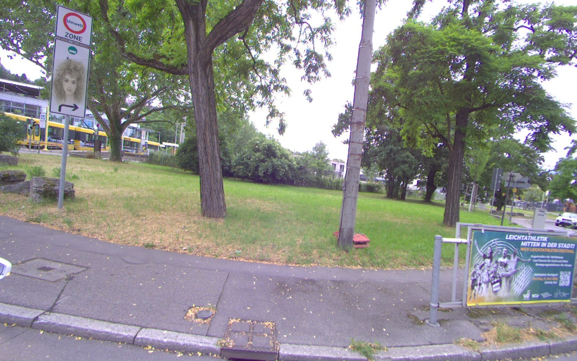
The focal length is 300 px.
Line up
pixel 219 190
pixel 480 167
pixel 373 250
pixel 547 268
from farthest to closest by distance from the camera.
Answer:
pixel 480 167 > pixel 219 190 > pixel 373 250 > pixel 547 268

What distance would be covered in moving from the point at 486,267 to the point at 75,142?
4757 cm

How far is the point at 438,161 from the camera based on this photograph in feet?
84.8

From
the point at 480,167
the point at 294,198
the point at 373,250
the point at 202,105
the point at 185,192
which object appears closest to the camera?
the point at 373,250

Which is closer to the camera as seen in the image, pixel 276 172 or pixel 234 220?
pixel 234 220

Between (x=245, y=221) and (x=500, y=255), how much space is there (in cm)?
501

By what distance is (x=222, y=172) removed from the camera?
713cm

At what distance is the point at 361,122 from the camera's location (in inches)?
218

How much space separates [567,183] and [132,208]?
61.0 meters

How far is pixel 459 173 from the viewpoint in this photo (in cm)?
1089

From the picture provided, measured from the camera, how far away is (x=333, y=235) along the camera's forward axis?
262 inches

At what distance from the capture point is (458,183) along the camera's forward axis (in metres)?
10.9

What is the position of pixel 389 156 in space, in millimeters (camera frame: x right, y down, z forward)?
(9206, -2805, 27410)

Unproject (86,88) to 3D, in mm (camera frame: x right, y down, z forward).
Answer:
(-4239, -2012, 6192)

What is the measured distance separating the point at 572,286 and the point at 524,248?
3.57ft

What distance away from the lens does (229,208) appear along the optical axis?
28.6 feet

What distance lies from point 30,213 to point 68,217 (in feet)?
2.00

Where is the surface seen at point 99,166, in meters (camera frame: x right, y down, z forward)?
(-12.40, -1.39, 19.28)

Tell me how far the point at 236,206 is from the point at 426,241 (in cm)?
561

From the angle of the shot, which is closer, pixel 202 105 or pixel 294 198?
pixel 202 105

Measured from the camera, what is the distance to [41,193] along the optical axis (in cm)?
629

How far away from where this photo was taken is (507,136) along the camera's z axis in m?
9.18
